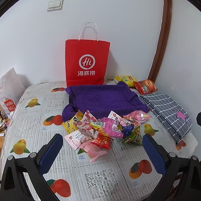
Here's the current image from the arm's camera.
[request] Which object, the fruit-print tablecloth at (98,175) or the red paper bag at (87,63), has more distance to the camera?
(A) the red paper bag
(B) the fruit-print tablecloth
[reply] (A)
[request] Is the spot at (88,77) more distant from the camera than 10 inches?
(A) No
(B) Yes
[reply] (B)
[request] camera to the spot at (140,168) longer than camera to the folded grey checked cloth at (166,111)?
(A) No
(B) Yes
[reply] (A)
[request] Compute the norm of the vector from the purple towel tray at (104,99) to the fruit-print tablecloth at (98,175).
(A) 14 inches
(B) 46 inches
(C) 25 inches
[reply] (A)
[request] Estimate the distance that separates the folded grey checked cloth at (166,111) and the red paper bag at (87,63).
(A) 28 inches
(B) 19 inches
(C) 13 inches
[reply] (B)
